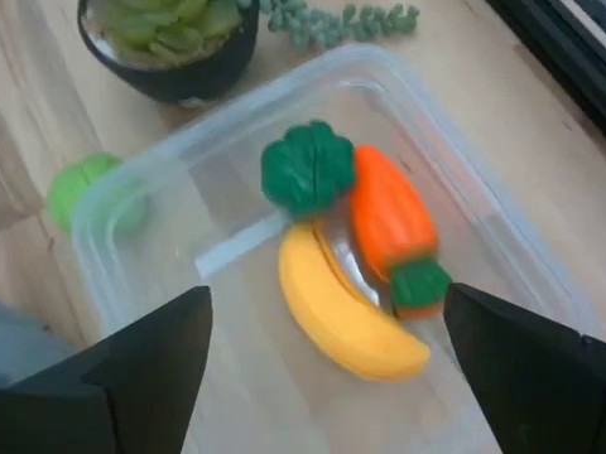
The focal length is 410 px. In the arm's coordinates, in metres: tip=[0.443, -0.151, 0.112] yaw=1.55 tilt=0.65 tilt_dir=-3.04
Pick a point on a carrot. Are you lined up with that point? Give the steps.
Carrot: pixel (390, 220)
Going straight down, the gripper lands at: (330, 320)
Error right in the image ≈ 0.030 m
Error up in the image ≈ 0.047 m
Image right, in the arm's axes = (cos(yaw), sin(yaw)) = (cos(1.55), sin(1.55)) = (0.021, 1.000)
Image up, in the arm's axes = (-sin(yaw), cos(yaw)) = (-1.000, 0.021)
Move = error right × image right + error up × image up = 0.030 × (0.021, 1.000) + 0.047 × (-1.000, 0.021) = (-0.046, 0.031) m
Target = tip + move = (0.443, -0.151) + (-0.046, 0.031) = (0.397, -0.120) m
Distance to move = √((-0.046)² + 0.031²) = 0.055 m
Lined up (within 0.02 m)? 0.055 ≥ 0.02, so no
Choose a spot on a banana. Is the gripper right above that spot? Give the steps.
Banana: pixel (342, 317)
Going straight down, the gripper lands at: (330, 320)
Error right in the image ≈ 0.006 m
Error up in the image ≈ 0.001 m
Image right, in the arm's axes = (cos(yaw), sin(yaw)) = (cos(1.55), sin(1.55)) = (0.021, 1.000)
Image up, in the arm's axes = (-sin(yaw), cos(yaw)) = (-1.000, 0.021)
Move = error right × image right + error up × image up = 0.006 × (0.021, 1.000) + 0.001 × (-1.000, 0.021) = (-0.001, 0.006) m
Target = tip + move = (0.443, -0.151) + (-0.001, 0.006) = (0.442, -0.145) m
Distance to move = √((-0.001)² + 0.006²) = 0.006 m
Lined up (within 0.02 m)? 0.006 < 0.02, so yes
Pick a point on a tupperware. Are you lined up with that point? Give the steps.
Tupperware: pixel (491, 270)
Going straight down, the gripper lands at: (330, 320)
Error right in the image ≈ 0.089 m
Error up in the image ≈ 0.029 m
Image right, in the arm's axes = (cos(yaw), sin(yaw)) = (cos(1.55), sin(1.55)) = (0.021, 1.000)
Image up, in the arm's axes = (-sin(yaw), cos(yaw)) = (-1.000, 0.021)
Move = error right × image right + error up × image up = 0.089 × (0.021, 1.000) + 0.029 × (-1.000, 0.021) = (-0.027, 0.090) m
Target = tip + move = (0.443, -0.151) + (-0.027, 0.090) = (0.416, -0.061) m
Distance to move = √((-0.027)² + 0.090²) = 0.094 m
Lined up (within 0.02 m)? 0.094 ≥ 0.02, so no
